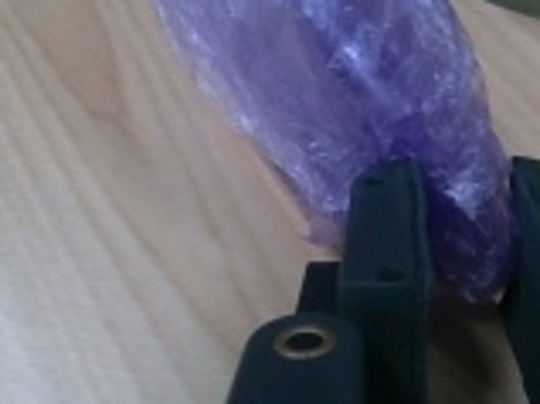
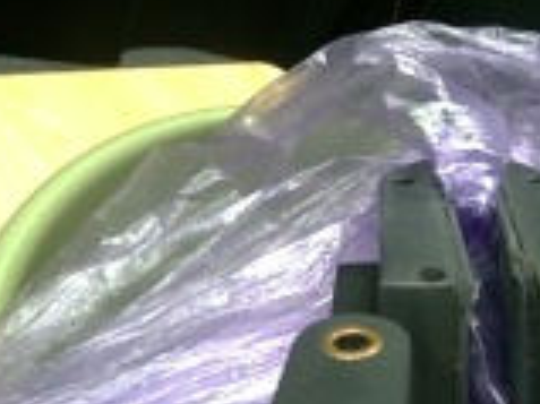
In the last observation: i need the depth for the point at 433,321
0.074m
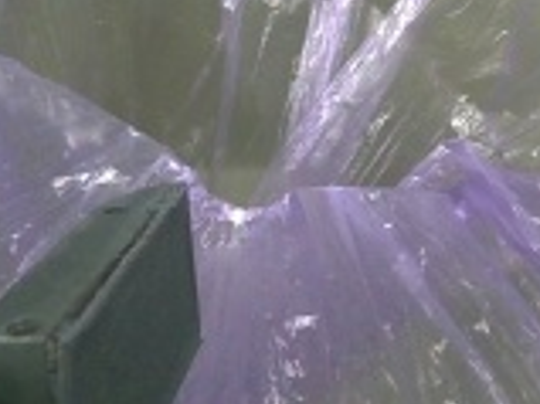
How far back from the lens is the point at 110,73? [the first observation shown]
0.141m
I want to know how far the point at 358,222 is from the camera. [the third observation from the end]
0.079m
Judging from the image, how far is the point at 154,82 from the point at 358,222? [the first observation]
0.068m
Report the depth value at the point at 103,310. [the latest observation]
0.072m
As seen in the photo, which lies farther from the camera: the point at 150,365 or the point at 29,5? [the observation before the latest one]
The point at 29,5
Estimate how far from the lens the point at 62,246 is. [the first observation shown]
0.123m
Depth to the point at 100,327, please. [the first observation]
0.116m
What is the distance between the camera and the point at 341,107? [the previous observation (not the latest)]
0.129m
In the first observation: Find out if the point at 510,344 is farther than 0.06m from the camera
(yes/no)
Yes
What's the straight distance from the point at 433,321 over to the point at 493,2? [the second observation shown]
1.579m
